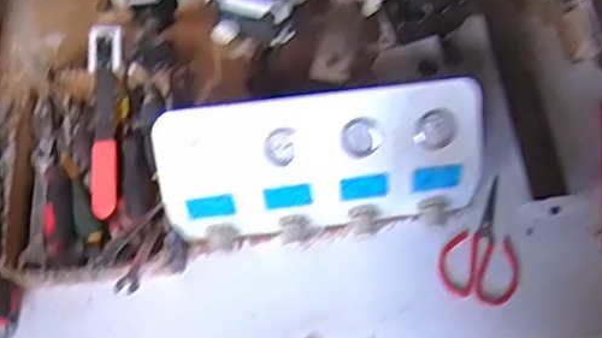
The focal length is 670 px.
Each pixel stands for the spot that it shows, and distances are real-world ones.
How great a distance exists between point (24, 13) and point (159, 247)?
1.554 ft

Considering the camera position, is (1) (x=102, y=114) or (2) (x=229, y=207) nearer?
(2) (x=229, y=207)

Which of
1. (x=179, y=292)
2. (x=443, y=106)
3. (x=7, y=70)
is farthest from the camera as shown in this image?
(x=7, y=70)

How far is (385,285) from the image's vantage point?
0.830 m

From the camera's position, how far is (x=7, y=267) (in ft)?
2.672

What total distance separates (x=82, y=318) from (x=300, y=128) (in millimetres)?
366

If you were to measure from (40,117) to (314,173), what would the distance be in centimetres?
38.4

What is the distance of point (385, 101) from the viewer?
2.533 feet

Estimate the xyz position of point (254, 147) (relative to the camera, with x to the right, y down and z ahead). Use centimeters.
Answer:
(-5.3, -2.5, 78.2)

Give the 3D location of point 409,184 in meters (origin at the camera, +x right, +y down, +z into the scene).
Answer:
(0.133, 0.019, 0.818)

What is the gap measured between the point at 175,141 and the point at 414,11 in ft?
1.418

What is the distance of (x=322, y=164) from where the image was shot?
2.602 feet

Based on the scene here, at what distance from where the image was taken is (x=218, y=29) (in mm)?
661

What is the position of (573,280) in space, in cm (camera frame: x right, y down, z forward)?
(35.2, 14.5, 86.3)

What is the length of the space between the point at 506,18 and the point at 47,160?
0.689m

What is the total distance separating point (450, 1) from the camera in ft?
3.236

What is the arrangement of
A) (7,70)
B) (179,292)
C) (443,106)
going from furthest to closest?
(7,70) > (179,292) > (443,106)

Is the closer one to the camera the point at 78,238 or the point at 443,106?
the point at 443,106

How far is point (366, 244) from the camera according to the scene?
0.842 meters

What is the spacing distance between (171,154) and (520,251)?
0.454m

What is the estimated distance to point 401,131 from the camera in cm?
78.5

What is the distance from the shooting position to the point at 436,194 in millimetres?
836
